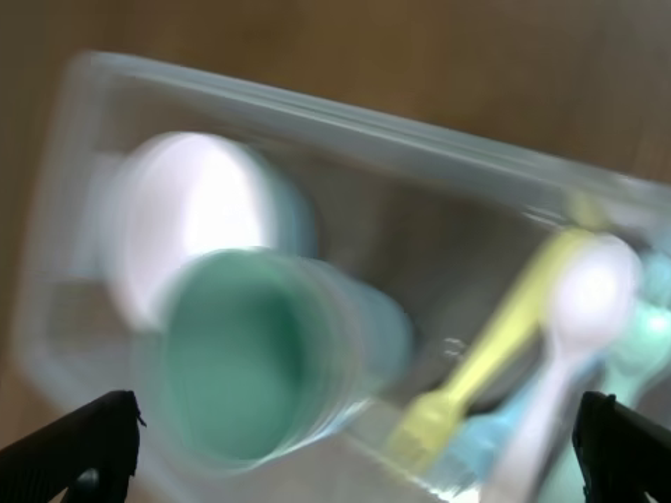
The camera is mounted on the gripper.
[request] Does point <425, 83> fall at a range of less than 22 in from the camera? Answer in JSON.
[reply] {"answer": true}
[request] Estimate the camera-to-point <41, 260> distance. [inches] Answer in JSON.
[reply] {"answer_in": 17.6}
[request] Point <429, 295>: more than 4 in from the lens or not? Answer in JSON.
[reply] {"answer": true}
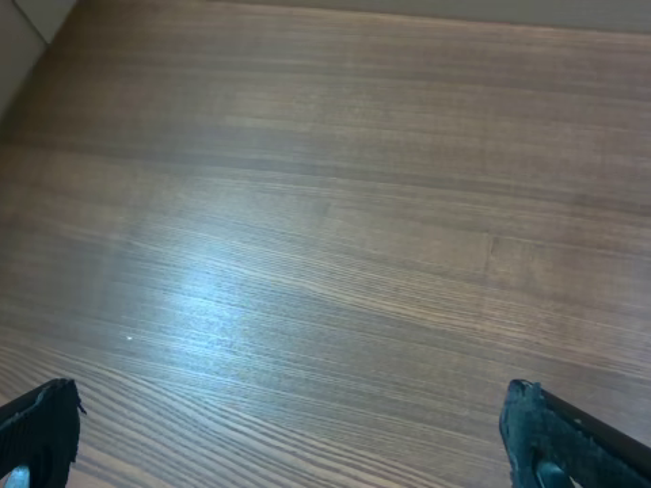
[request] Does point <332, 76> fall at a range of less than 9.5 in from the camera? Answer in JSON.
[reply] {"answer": false}
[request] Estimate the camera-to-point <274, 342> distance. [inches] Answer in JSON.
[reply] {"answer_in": 16.3}
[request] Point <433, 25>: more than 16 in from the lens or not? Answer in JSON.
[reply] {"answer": true}
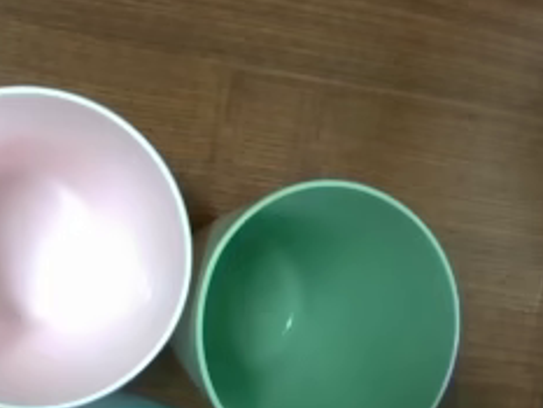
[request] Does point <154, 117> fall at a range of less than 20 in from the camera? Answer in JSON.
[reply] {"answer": true}
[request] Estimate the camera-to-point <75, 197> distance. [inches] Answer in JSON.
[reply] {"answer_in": 9.8}
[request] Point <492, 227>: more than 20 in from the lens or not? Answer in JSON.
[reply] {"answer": false}
